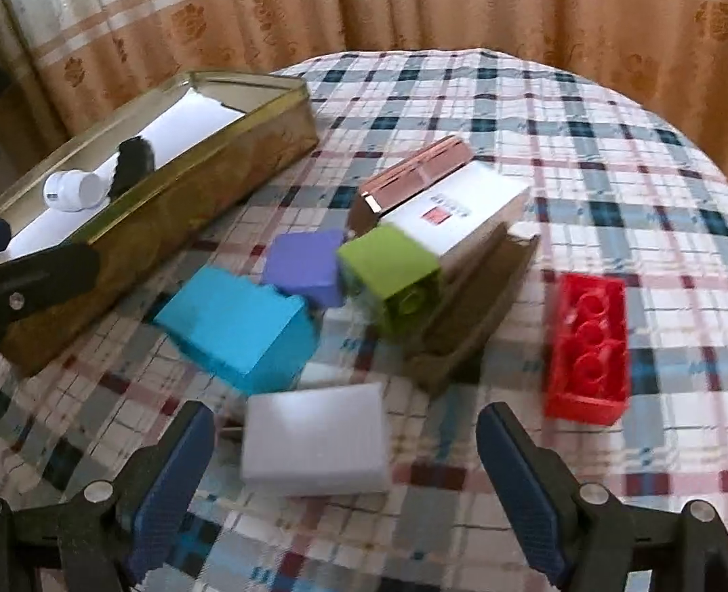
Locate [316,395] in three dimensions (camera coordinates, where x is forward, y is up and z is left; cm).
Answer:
(14.8, -3.6, 1.7)

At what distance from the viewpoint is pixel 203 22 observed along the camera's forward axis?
2.101 feet

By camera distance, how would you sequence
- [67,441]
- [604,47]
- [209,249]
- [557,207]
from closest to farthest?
[67,441] → [557,207] → [209,249] → [604,47]

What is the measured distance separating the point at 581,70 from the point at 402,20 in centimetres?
28.7

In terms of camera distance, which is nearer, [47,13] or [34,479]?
[34,479]

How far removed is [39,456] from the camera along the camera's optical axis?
0.153 m

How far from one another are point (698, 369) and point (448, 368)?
119 mm

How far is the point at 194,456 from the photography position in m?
0.090

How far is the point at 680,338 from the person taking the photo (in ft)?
0.501

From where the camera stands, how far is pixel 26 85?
0.749m

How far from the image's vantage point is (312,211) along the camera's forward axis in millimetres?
260

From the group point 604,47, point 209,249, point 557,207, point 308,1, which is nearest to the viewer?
point 557,207

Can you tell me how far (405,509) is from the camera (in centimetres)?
13.4

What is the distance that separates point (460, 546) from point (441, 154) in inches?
7.29

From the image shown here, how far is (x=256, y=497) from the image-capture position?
14.3cm

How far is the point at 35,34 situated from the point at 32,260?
3.573 feet

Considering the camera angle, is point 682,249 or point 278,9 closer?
point 682,249

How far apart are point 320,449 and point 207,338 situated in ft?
0.221

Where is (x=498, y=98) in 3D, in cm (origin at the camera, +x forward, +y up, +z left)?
(32.8, 17.5, -12.2)

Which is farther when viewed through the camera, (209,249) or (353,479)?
(209,249)

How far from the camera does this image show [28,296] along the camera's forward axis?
9.4 cm

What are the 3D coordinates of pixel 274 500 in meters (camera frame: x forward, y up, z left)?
(0.141, -0.077, 0.033)

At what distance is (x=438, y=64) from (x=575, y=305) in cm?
33.7
